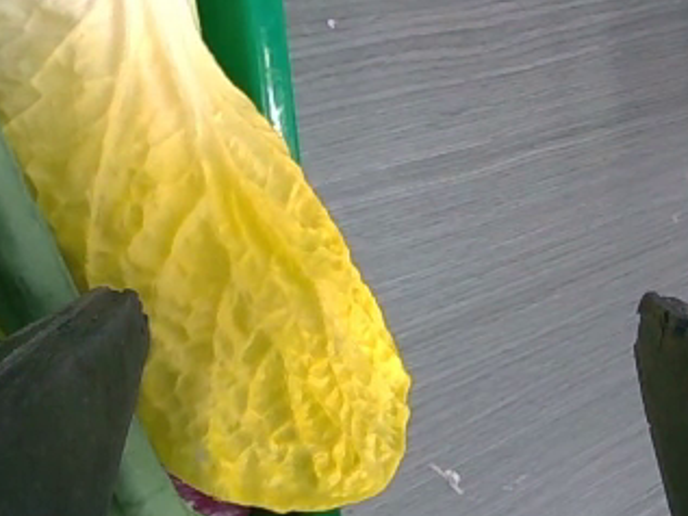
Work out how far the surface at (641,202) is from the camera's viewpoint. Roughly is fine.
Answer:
Around 390 mm.
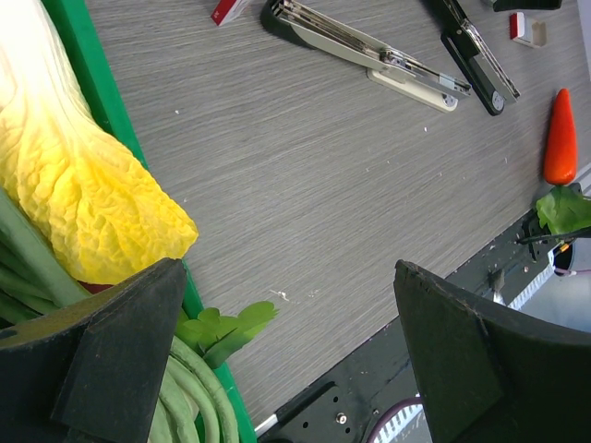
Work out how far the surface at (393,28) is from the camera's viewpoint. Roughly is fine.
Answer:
Around 427 mm.
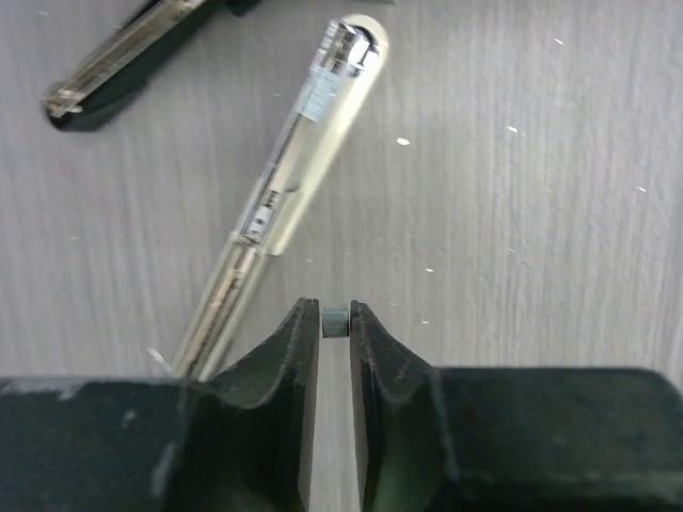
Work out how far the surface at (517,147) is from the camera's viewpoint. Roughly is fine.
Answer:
Around 239 mm.
